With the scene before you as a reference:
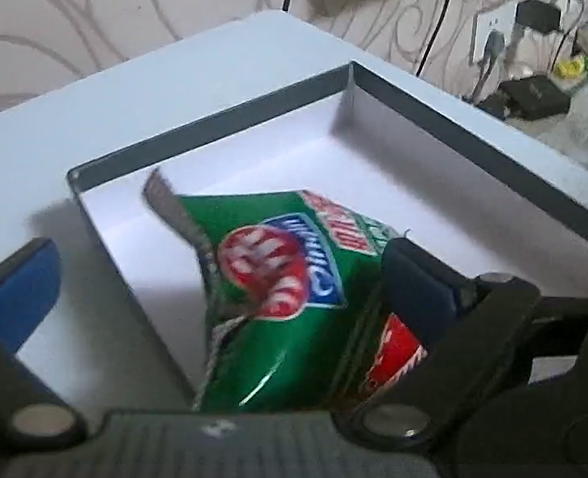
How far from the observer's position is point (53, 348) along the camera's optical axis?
0.245 m

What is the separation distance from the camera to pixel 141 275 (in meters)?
0.272

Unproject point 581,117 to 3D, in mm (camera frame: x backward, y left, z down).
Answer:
(-940, -501, -183)

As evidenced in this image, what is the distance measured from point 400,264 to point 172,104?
0.284 m

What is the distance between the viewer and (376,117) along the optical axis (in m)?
0.325

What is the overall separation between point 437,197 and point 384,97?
0.203 ft

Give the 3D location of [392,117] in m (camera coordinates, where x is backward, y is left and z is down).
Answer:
(-0.316, -0.053, -0.064)

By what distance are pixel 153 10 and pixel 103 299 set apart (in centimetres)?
36.9

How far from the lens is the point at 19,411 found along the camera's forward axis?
0.064 metres

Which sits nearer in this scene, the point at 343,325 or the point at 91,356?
the point at 343,325

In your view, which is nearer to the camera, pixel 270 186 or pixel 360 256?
pixel 360 256

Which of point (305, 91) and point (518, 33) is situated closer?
point (305, 91)

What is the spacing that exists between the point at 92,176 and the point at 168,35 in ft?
1.116

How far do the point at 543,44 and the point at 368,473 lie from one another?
1108mm

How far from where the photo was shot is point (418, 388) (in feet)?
0.239

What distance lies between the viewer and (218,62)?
0.414 metres

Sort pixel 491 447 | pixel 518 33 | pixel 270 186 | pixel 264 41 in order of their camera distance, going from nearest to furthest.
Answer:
pixel 491 447, pixel 270 186, pixel 264 41, pixel 518 33

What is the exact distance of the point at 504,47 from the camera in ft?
3.034

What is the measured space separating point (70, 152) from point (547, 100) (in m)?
0.852

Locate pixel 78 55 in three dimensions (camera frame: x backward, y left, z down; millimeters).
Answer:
(-516, 201, -167)

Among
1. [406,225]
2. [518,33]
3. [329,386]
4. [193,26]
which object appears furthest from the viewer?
[518,33]

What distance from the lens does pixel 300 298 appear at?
0.470 ft

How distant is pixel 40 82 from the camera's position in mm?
509
